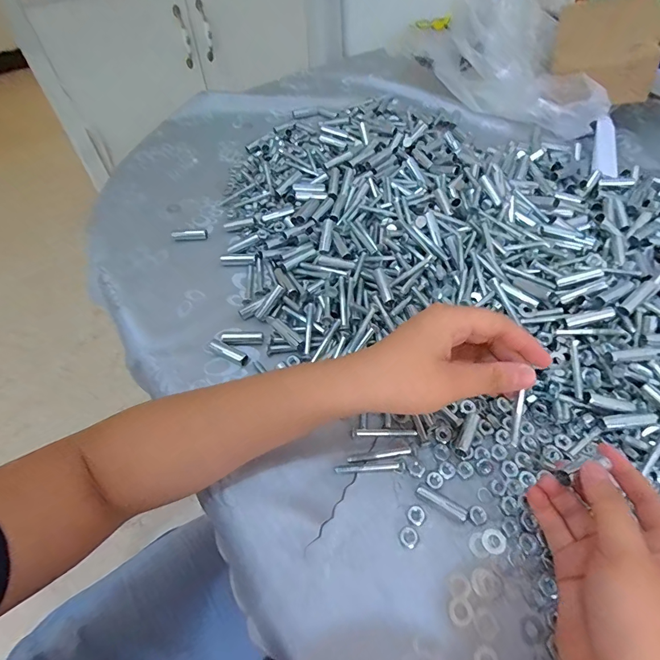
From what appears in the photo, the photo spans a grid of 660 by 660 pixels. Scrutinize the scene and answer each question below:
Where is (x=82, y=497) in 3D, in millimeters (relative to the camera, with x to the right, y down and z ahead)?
(-167, 113, 264)

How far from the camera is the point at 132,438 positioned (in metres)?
0.28

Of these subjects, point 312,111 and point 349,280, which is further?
point 312,111

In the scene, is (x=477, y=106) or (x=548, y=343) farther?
(x=477, y=106)

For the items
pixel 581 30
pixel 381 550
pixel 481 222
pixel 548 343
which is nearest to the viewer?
pixel 381 550

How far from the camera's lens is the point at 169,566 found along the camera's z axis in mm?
430

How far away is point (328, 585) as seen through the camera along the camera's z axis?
0.27 meters

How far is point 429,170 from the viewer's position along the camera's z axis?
1.648ft

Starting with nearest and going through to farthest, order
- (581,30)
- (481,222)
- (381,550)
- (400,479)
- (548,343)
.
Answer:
(381,550)
(400,479)
(548,343)
(481,222)
(581,30)

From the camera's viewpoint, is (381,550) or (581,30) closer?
(381,550)

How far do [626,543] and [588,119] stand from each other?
57.1 centimetres

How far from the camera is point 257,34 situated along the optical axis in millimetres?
1158

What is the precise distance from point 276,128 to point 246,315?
347mm

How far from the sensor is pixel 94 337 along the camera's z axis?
1212mm

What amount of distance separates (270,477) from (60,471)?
14.6cm

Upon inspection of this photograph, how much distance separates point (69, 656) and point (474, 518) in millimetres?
390

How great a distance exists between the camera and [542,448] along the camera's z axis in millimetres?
320

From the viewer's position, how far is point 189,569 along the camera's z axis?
424mm

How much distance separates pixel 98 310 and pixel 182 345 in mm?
1236

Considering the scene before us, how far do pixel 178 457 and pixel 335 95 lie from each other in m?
0.62

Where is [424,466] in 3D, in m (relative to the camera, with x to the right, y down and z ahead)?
(0.075, 0.110, 0.314)

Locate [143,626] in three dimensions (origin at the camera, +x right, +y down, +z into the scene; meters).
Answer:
(-0.183, 0.291, 0.385)

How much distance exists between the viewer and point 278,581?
10.76 inches
